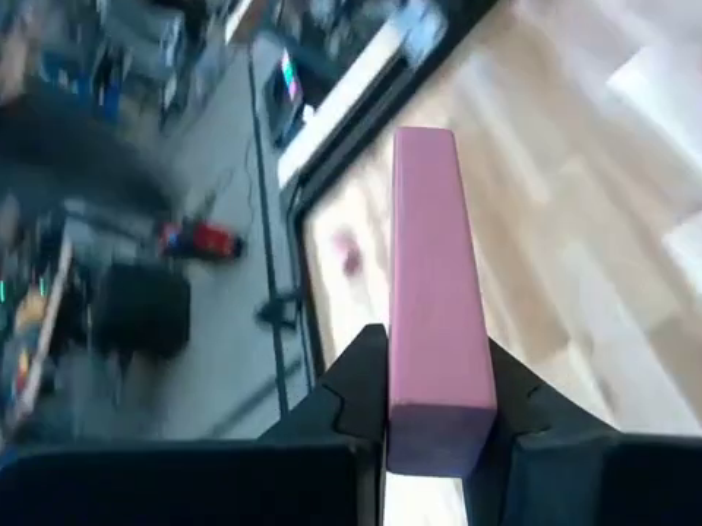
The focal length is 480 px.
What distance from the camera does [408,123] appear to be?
1.919ft

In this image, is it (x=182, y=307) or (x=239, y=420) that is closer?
(x=239, y=420)

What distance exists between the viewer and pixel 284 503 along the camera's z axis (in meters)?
0.035

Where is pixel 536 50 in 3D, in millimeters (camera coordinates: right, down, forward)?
(180, -207, 452)

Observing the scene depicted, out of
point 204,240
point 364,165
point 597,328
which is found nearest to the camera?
point 597,328

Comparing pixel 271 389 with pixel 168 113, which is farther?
pixel 168 113

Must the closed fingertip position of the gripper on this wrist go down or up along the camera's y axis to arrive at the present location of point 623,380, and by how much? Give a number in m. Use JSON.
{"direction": "down", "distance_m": 0.057}

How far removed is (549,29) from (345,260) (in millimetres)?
330

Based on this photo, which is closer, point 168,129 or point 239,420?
point 239,420

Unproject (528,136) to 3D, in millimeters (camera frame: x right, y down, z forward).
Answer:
(163, -116, 428)

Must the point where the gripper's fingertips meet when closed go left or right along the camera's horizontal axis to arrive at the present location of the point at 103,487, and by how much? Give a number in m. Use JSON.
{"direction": "left", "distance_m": 0.033}

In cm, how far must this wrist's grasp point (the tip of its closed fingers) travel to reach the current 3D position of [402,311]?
3.3

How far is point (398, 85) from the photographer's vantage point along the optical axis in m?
0.599

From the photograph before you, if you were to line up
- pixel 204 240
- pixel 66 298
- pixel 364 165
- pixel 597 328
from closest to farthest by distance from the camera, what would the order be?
pixel 597 328 → pixel 364 165 → pixel 204 240 → pixel 66 298

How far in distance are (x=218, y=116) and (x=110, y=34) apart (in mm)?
1497

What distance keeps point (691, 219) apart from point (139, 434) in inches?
150.34

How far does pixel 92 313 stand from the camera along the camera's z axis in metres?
3.304

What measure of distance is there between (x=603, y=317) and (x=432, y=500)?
206mm

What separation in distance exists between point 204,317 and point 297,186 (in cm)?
294.0

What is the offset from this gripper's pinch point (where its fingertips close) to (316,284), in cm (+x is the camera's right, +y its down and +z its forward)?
(-6.0, 0.8, 53.1)

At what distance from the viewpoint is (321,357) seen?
1.894 ft

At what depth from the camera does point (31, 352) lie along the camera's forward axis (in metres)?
3.203

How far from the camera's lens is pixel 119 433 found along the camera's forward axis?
3388 mm

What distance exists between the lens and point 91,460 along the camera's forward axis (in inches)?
1.36

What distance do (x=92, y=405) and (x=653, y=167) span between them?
12.090 feet

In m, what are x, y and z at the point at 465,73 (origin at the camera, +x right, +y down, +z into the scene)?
(0.129, -0.212, 0.526)

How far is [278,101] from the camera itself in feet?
6.371
